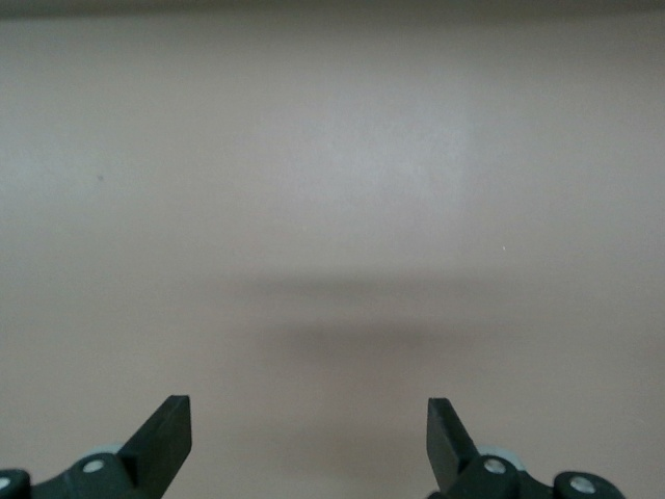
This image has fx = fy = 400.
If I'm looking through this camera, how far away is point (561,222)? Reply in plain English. In camera coordinates, point (561,222) has a depth of 536 millimeters.
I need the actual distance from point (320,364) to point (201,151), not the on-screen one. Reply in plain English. Point (320,364) and point (201,151) sit about 352 millimeters from each other.
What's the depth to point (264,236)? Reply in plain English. From where the picture was taken, point (264,236) is about 578 millimeters away.
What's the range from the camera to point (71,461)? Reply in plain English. In this image, the depth of point (71,461) is roughly 646 millimeters.
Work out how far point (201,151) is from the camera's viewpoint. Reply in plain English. Along the camera's viewing axis, point (201,151) is 574 millimeters out.
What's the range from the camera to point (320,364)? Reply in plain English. The depth of point (320,364) is 589 millimeters.
